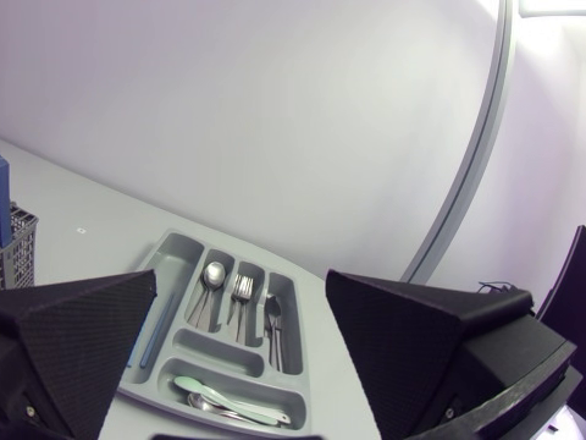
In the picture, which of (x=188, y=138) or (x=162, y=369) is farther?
(x=188, y=138)

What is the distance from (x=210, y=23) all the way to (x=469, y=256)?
123.2 centimetres

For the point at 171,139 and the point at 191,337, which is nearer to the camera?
the point at 191,337

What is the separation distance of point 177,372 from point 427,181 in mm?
887

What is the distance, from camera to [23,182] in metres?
0.424

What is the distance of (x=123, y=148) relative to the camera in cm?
64.1

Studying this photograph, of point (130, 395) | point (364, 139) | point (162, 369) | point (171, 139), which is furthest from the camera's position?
point (364, 139)

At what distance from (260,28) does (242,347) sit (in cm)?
71.9

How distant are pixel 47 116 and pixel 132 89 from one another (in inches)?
12.28

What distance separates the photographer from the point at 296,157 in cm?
74.8

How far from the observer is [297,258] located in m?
0.866

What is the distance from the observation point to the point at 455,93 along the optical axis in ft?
2.516

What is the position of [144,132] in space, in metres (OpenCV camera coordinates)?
(-0.391, -0.235, 0.640)

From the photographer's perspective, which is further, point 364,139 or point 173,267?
point 364,139

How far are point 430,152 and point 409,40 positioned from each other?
0.362 meters

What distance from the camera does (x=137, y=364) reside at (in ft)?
0.891

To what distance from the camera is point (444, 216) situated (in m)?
0.645

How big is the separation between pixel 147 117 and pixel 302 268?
1.978 ft

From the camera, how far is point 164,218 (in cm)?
66.6

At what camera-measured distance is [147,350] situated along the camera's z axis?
0.972ft

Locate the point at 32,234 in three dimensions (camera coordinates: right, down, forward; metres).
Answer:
(-0.310, 0.023, 0.225)

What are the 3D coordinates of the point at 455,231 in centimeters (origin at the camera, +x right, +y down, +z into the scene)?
(42.3, 3.4, 62.7)

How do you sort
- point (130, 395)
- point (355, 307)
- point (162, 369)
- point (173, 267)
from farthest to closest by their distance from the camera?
point (173, 267) → point (162, 369) → point (130, 395) → point (355, 307)
